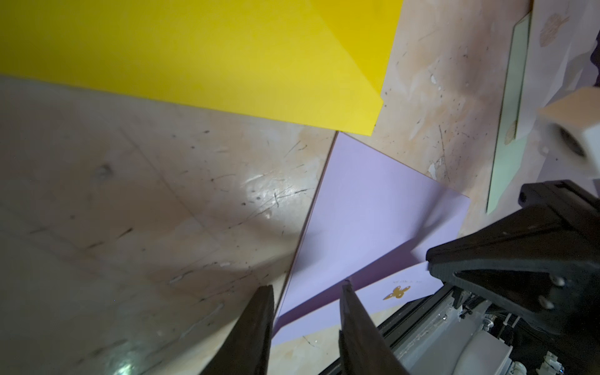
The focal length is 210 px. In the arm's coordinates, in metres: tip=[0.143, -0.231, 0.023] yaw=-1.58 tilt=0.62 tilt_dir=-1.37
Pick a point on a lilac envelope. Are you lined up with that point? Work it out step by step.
Lilac envelope: at (384, 212)
Spot straight below the gripper: (287, 278)
Error right in the picture ≈ 0.075 m
Error up in the picture ≈ 0.013 m
Picture right, in the arm's axes = (cos(yaw), sin(yaw)) = (cos(-1.58), sin(-1.58)) = (-0.009, -1.000)
Picture up, in the arm's axes = (-sin(yaw), cos(yaw)) = (1.000, -0.009)
Move = error right × picture right + error up × picture up = 0.075 × (-0.009, -1.000) + 0.013 × (1.000, -0.009) = (0.012, -0.075) m
Target = tip + move = (0.143, -0.231) + (0.012, -0.075) = (0.155, -0.306) m
Length of the move = √(0.012² + (-0.075)²) = 0.076 m
Lined up (within 0.02 m)? 0.076 ≥ 0.02, so no
